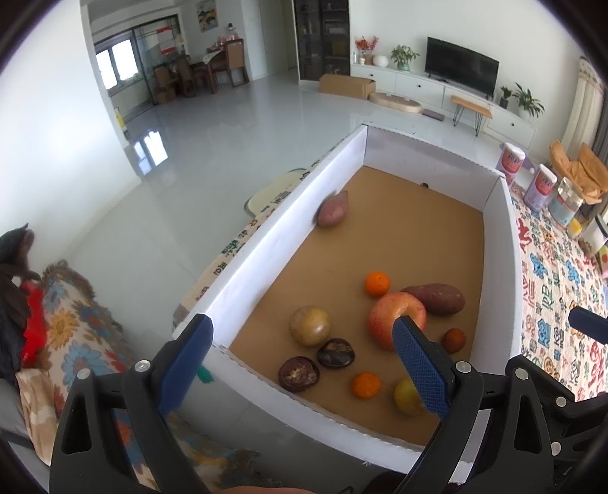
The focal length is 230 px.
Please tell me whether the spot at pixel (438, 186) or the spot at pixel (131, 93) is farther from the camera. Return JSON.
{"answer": "spot at pixel (131, 93)"}
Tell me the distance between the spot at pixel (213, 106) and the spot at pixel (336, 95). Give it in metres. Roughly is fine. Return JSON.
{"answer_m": 1.6}
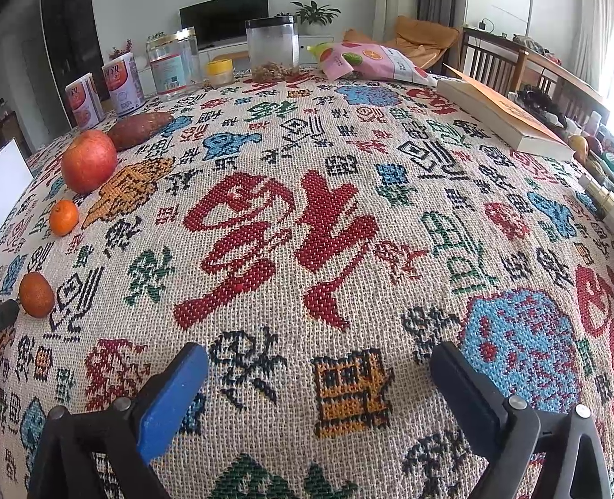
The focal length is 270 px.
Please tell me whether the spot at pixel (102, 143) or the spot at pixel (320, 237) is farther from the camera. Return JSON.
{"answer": "spot at pixel (102, 143)"}
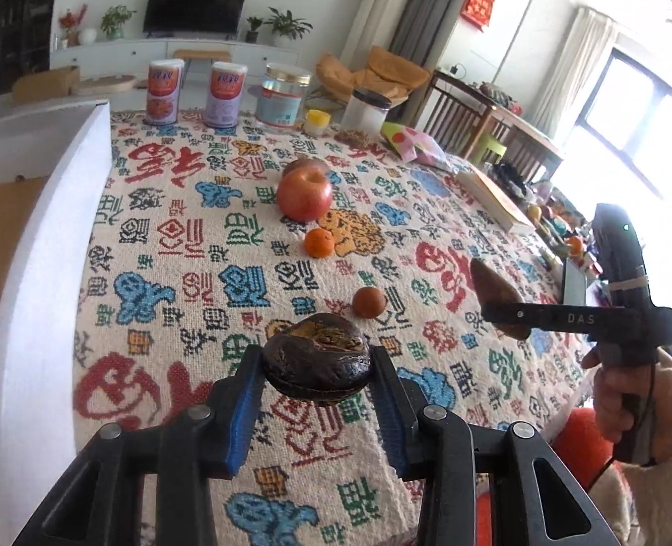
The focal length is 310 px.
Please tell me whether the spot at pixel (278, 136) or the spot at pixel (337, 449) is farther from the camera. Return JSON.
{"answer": "spot at pixel (278, 136)"}
